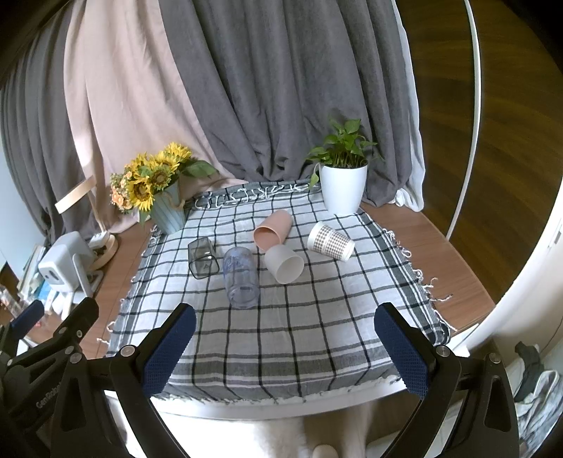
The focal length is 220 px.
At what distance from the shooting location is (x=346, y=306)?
1.284 ft

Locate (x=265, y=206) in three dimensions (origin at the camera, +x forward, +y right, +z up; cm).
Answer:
(70.4, -6.3, 11.6)

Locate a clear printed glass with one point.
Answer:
[241,278]

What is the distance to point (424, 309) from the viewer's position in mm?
352

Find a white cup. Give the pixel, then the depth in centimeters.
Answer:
[284, 263], 42.1 centimeters

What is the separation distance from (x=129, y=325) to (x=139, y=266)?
216mm

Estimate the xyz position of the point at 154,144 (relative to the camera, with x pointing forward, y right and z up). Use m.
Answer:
(0.587, -0.445, 0.332)

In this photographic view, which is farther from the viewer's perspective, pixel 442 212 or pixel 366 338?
pixel 442 212

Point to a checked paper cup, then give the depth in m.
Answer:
[330, 241], 0.463 m

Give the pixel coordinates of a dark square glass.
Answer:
[202,257]

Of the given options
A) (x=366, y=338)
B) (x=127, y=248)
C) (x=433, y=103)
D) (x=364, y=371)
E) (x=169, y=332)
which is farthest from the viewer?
(x=127, y=248)

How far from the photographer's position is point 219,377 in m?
0.302

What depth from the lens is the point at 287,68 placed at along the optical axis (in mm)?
452

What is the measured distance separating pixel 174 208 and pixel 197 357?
1.499 ft

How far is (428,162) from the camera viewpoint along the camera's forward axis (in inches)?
20.42

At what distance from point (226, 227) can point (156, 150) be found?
1.238 feet

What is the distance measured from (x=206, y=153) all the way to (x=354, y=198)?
1.691 ft

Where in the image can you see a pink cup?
[272, 231]

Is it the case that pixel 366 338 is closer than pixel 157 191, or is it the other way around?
pixel 366 338

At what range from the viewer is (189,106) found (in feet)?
1.891

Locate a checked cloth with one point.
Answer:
(289,334)

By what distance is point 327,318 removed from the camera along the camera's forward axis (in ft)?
1.235

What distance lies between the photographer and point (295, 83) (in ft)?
1.619
